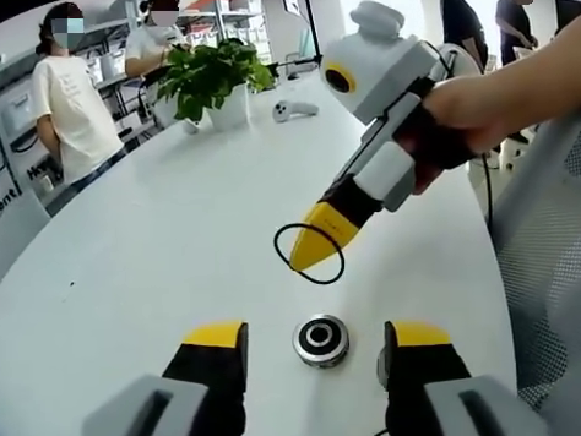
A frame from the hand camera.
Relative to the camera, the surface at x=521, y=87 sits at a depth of 0.12 meters.
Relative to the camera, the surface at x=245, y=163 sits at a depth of 0.51 meters.
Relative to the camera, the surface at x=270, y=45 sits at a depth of 4.57 meters.
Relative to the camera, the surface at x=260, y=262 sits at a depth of 0.28 meters.
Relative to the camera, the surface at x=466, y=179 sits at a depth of 0.30 meters.
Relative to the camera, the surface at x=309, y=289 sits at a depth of 0.23 meters.
